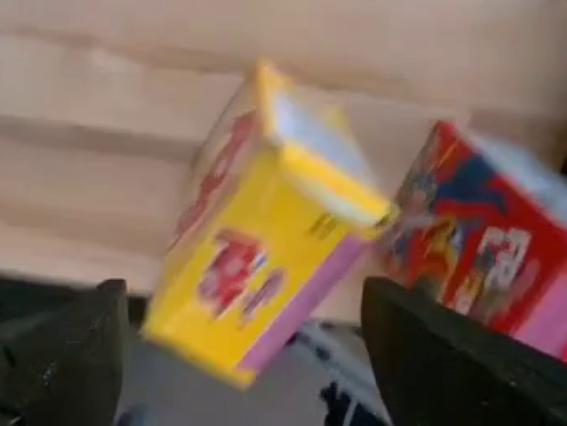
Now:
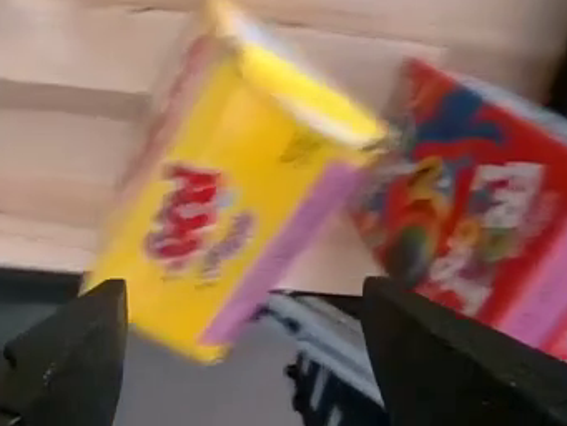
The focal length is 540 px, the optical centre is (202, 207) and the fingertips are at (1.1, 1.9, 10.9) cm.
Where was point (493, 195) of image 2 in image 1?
[494, 255]
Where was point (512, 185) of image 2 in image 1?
[510, 249]
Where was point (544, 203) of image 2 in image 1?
[529, 269]
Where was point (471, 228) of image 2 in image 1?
[475, 282]
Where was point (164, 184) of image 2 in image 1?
[214, 243]
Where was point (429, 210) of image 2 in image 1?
[442, 262]
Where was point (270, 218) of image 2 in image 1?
[297, 277]
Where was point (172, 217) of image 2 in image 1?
[219, 270]
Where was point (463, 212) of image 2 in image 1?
[470, 267]
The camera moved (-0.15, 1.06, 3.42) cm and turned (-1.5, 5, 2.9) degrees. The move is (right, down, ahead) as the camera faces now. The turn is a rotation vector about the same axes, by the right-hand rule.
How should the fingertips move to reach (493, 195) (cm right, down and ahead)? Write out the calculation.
Match in image 1: (494, 255)
Lens distortion: small
Without the rotation = (494, 255) rotated by (1.5, -5, -2.9) degrees = (437, 226)
Shift in x = 437 - 493 = -56 px
Pixels from centre = 437 - 202 = 235 px
Depth = (focal length * move right - pixels from centre * move ahead) / shift = (540 * (-0.15) - 235 * 3.42) / (-56) = (-81 - 803.7) / (-56) = -884.7 / (-56) = 15.8 cm
Right of the camera = (x - centre x) * depth / focal length = (493 - 202) * 15.8 / 540 = 8.5 cm
Down from the camera = (y - centre y) * depth / focal length = (195 - 207) * 15.8 / 540 = -0.4 cm
Offset = (right, down, depth) - fingertips = (8.5, -0.4, 15.8) - (1.1, 1.9, 10.9) = (7.4, -2.3, 4.9) cm
Is that point where the fingertips would close? no
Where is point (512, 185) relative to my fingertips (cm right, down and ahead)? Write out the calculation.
Match in image 1: (510, 249)
Lens distortion: small
Without the rotation = (510, 249) rotated by (1.5, -5, -2.9) degrees = (451, 220)
Shift in x = 451 - 512 = -61 px
Pixels from centre = 451 - 202 = 249 px
Depth = (focal length * move right - pixels from centre * move ahead) / shift = (540 * (-0.15) - 249 * 3.42) / (-61) = (-81 - 851.58) / (-61) = -932.58 / (-61) = 15.3 cm
Right of the camera = (x - centre x) * depth / focal length = (512 - 202) * 15.3 / 540 = 8.8 cm
Down from the camera = (y - centre y) * depth / focal length = (185 - 207) * 15.3 / 540 = -0.6 cm
Offset = (right, down, depth) - fingertips = (8.8, -0.6, 15.3) - (1.1, 1.9, 10.9) = (7.7, -2.5, 4.4) cm
Is that point where the fingertips would close? no
